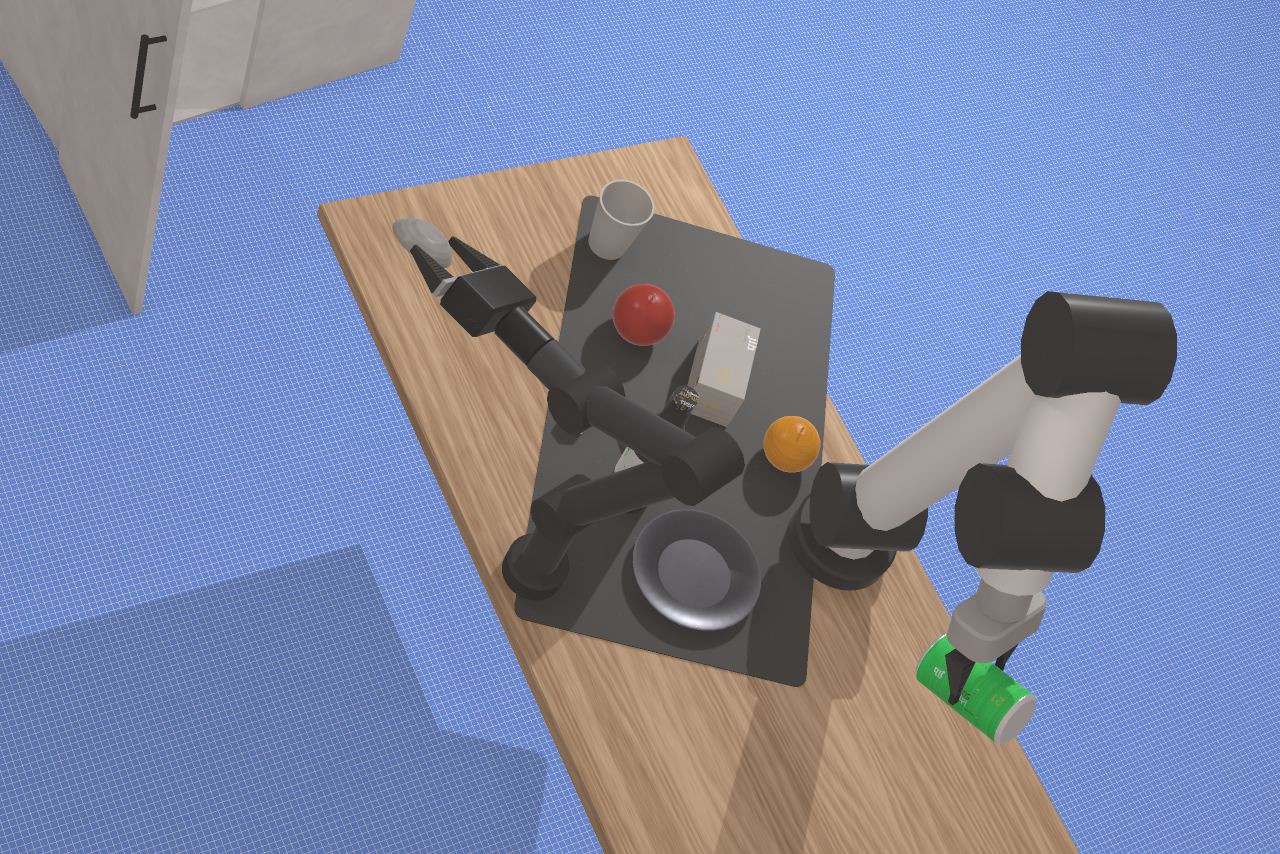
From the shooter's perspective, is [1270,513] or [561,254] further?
[1270,513]

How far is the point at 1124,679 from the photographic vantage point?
3.33 meters

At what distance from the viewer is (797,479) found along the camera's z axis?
8.330 ft

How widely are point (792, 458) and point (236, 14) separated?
156.3cm

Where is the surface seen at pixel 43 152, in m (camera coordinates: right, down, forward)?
(-0.985, -0.453, 3.224)

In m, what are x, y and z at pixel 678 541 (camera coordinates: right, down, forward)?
(0.048, 0.143, 2.430)

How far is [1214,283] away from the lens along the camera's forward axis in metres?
3.90

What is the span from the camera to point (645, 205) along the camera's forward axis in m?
2.60

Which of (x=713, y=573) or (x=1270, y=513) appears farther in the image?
(x=1270, y=513)

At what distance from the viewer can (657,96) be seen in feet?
12.17

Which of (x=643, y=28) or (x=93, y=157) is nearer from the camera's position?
(x=93, y=157)

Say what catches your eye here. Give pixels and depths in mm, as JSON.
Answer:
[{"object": "cup", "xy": [619, 218], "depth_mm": 2639}, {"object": "can", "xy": [979, 694], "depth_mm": 2094}]

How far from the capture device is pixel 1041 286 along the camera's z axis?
375.5 centimetres

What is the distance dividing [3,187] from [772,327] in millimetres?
1339

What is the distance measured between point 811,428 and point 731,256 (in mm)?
322

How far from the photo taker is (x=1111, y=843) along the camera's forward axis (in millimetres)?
3158

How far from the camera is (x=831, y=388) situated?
346.9cm

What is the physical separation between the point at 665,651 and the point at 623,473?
0.35 meters
